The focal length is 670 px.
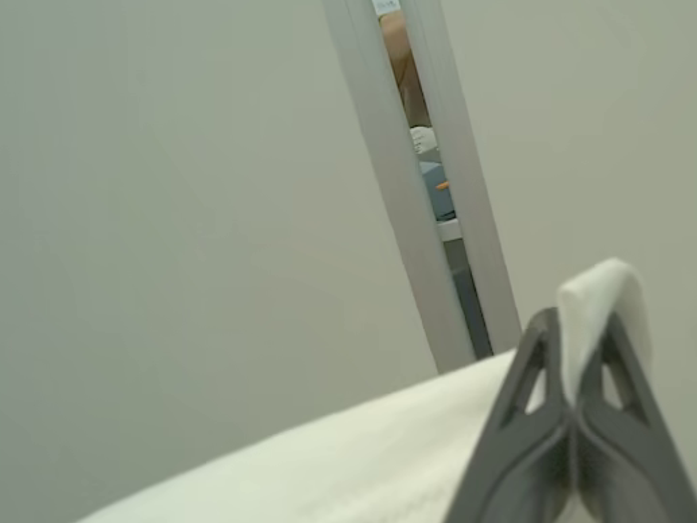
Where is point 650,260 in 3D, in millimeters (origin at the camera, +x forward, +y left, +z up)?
(555, -265, 1)

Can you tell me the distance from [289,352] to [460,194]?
0.219 meters

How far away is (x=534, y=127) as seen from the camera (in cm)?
57.1

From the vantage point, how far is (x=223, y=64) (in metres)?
0.616

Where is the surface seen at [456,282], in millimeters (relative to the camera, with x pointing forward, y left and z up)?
(627, -99, -20)

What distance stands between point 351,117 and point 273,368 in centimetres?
24.8

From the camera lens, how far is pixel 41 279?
0.702 m

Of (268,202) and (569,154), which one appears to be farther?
(268,202)

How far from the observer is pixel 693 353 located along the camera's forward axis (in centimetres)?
56.8

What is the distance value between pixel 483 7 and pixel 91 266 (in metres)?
0.421

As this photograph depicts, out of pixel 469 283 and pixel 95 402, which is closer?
pixel 469 283

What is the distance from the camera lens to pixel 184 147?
643 mm

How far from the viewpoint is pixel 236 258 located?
2.158ft

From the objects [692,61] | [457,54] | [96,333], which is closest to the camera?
[692,61]

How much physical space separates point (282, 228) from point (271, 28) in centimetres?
17.0

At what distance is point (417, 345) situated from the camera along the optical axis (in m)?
0.640

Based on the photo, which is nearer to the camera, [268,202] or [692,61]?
[692,61]

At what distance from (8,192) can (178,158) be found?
0.510 feet

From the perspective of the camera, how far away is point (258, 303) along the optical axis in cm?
66.3

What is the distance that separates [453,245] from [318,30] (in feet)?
0.713

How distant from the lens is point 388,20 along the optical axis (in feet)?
1.963

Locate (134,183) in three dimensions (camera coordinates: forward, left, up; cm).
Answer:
(66.0, 18.0, 6.8)

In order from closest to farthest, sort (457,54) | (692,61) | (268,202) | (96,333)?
(692,61), (457,54), (268,202), (96,333)
